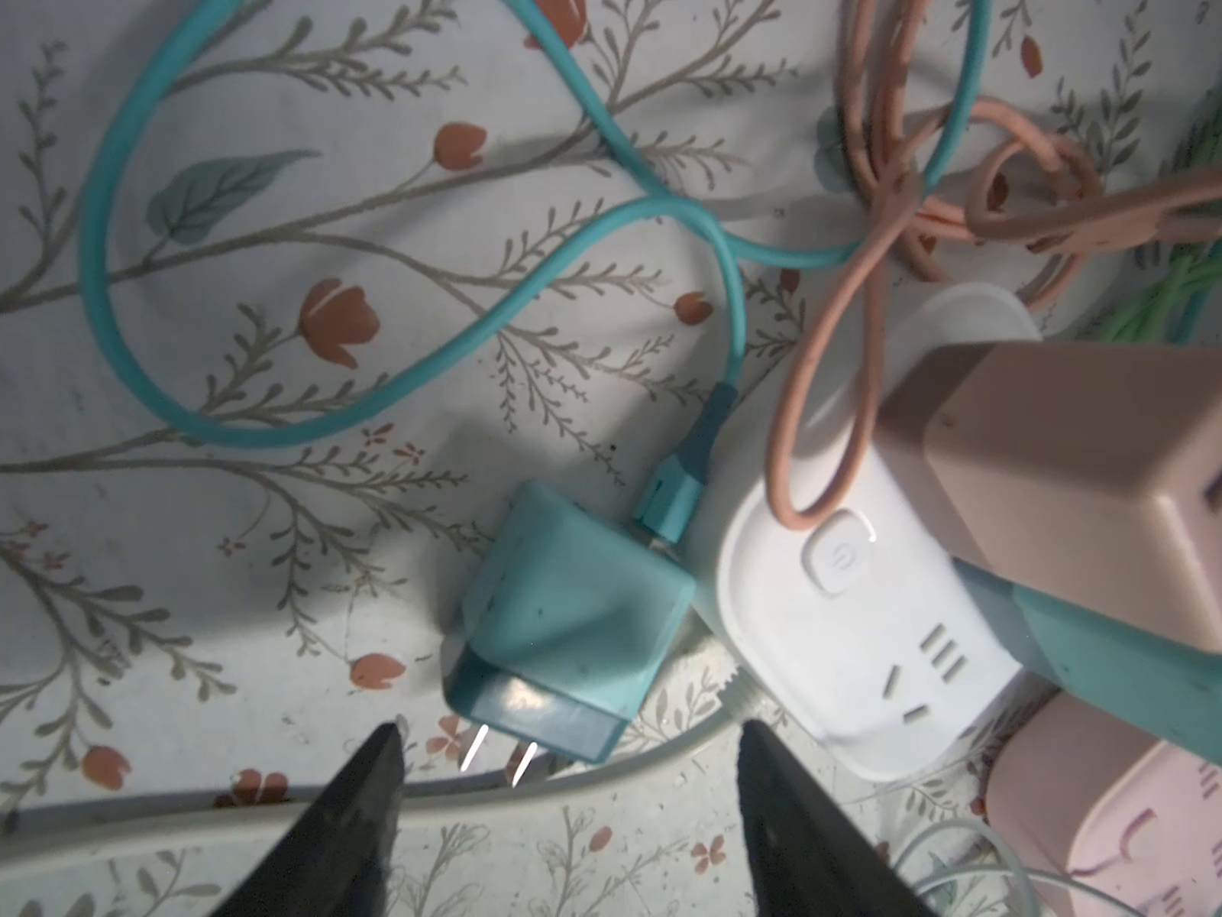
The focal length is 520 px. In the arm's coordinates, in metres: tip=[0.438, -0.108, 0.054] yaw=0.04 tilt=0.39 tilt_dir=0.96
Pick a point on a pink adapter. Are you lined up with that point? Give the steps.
Pink adapter: pixel (1074, 483)
Going straight down, the gripper lands at: (550, 714)
Offset right in the image ~ 0.066 m
Offset up in the image ~ 0.049 m
Image right, in the arm's axes = (cos(yaw), sin(yaw)) = (cos(0.04), sin(0.04)) = (0.999, 0.040)
Image up, in the arm's axes = (-sin(yaw), cos(yaw)) = (-0.040, 0.999)
Move = offset right * image right + offset up * image up = 0.066 * (0.999, 0.040) + 0.049 * (-0.040, 0.999) = (0.064, 0.052) m
Goal = tip + move = (0.438, -0.108) + (0.064, 0.052) = (0.502, -0.056) m
Length of the move = sqrt(0.064**2 + 0.052**2) = 0.082 m
Lined up (within 0.02 m)? 0.082 >= 0.02, so no
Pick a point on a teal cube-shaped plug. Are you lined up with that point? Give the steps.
Teal cube-shaped plug: pixel (566, 605)
Going straight down, the gripper lands at: (550, 714)
Offset right in the image ~ 0.003 m
Offset up in the image ~ 0.022 m
Image right, in the arm's axes = (cos(yaw), sin(yaw)) = (cos(0.04), sin(0.04)) = (0.999, 0.040)
Image up, in the arm's axes = (-sin(yaw), cos(yaw)) = (-0.040, 0.999)
Move = offset right * image right + offset up * image up = 0.003 * (0.999, 0.040) + 0.022 * (-0.040, 0.999) = (0.002, 0.022) m
Goal = tip + move = (0.438, -0.108) + (0.002, 0.022) = (0.440, -0.086) m
Length of the move = sqrt(0.002**2 + 0.022**2) = 0.022 m
Lined up (within 0.02 m)? 0.022 >= 0.02, so no
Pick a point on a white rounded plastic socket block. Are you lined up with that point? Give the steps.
White rounded plastic socket block: pixel (860, 628)
Going straight down, the gripper lands at: (550, 714)
Offset right in the image ~ 0.071 m
Offset up in the image ~ 0.010 m
Image right, in the arm's axes = (cos(yaw), sin(yaw)) = (cos(0.04), sin(0.04)) = (0.999, 0.040)
Image up, in the arm's axes = (-sin(yaw), cos(yaw)) = (-0.040, 0.999)
Move = offset right * image right + offset up * image up = 0.071 * (0.999, 0.040) + 0.010 * (-0.040, 0.999) = (0.071, 0.013) m
Goal = tip + move = (0.438, -0.108) + (0.071, 0.013) = (0.509, -0.095) m
Length of the move = sqrt(0.071**2 + 0.013**2) = 0.072 m
Lined up (within 0.02 m)? 0.072 >= 0.02, so no
